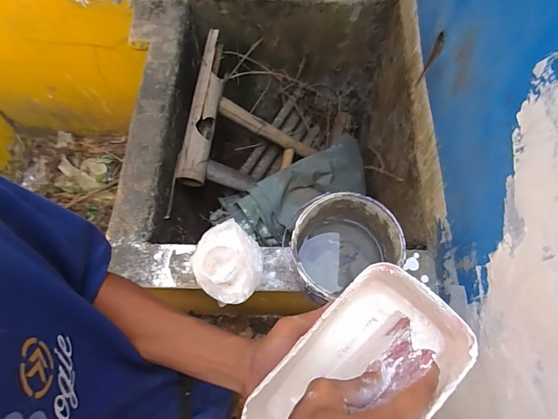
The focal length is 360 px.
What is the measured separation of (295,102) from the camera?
142.9 centimetres

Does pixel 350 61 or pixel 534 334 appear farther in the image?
pixel 350 61

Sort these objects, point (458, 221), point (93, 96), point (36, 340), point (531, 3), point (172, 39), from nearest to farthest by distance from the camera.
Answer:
point (36, 340)
point (531, 3)
point (458, 221)
point (172, 39)
point (93, 96)

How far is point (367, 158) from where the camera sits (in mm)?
1388

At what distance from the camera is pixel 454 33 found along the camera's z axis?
70.9 cm

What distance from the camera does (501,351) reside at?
0.501 metres

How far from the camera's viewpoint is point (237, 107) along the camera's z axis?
1158mm

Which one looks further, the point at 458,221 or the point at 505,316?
the point at 458,221

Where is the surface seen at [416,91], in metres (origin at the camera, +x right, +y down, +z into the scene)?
(0.350, -0.299, 0.918)

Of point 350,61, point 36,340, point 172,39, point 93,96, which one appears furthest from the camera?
point 93,96

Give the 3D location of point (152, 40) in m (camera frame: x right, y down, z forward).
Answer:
(-0.364, -0.484, 1.048)

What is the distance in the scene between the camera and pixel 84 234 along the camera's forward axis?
14.42 inches

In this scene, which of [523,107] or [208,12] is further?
[208,12]

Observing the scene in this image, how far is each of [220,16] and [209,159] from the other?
0.471 meters

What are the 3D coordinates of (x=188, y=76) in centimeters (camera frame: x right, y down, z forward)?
(-27.7, -40.7, 111.4)

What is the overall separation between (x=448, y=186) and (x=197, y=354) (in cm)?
57.1

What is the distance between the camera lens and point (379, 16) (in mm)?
1142

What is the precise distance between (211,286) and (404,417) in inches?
21.77

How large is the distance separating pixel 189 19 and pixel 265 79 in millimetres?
341

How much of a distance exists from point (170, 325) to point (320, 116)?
1335mm

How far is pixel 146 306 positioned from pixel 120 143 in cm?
163.4

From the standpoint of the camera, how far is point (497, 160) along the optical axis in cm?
53.3

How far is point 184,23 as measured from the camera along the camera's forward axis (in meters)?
1.095
